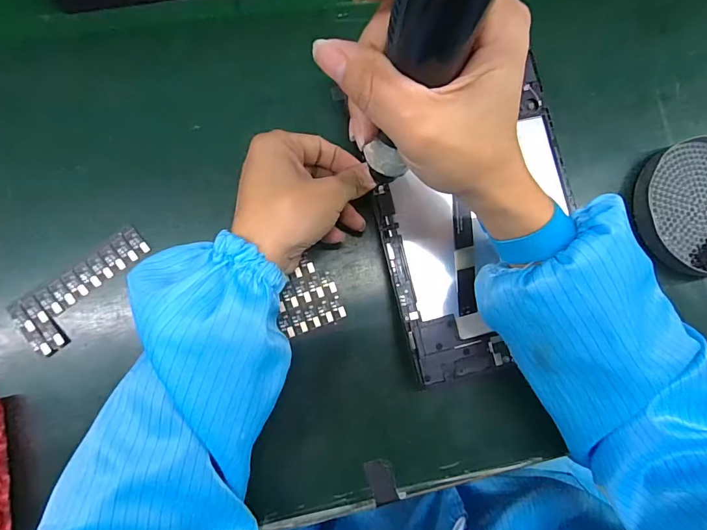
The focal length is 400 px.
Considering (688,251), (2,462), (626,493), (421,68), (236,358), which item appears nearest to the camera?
(421,68)

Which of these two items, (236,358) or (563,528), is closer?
(236,358)

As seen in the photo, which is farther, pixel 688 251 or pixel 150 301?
pixel 688 251

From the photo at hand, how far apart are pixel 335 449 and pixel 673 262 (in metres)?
0.31

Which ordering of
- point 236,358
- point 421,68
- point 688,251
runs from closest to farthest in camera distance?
point 421,68 < point 236,358 < point 688,251

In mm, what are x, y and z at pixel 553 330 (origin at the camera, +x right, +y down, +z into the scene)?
(108, 35, 206)

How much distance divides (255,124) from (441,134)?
206 millimetres

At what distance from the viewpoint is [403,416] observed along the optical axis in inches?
11.88

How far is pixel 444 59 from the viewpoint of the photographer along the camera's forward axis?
0.511 ft

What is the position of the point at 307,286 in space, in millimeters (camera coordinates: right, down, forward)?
(-33, 16, 310)

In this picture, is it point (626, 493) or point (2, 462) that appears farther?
point (2, 462)

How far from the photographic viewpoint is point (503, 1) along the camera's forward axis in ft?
0.50

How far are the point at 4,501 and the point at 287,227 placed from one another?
258 mm

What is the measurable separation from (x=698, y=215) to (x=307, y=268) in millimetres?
328

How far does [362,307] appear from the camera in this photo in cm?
31.0

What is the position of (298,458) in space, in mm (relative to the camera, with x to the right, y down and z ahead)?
(-39, 142, 297)

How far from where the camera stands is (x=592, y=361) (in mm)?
205

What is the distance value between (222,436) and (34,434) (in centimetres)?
16.5

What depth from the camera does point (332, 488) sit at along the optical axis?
0.973 ft

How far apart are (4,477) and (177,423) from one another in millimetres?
159

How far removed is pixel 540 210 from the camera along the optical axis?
20.3 centimetres

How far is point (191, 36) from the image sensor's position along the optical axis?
0.33 m

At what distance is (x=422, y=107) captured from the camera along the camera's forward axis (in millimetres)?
162
